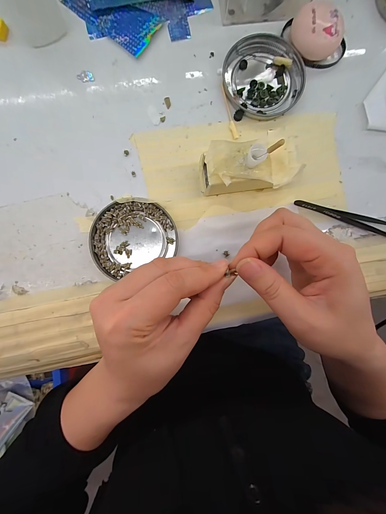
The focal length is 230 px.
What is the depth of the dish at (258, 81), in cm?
22.3
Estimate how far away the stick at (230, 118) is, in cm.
22.3
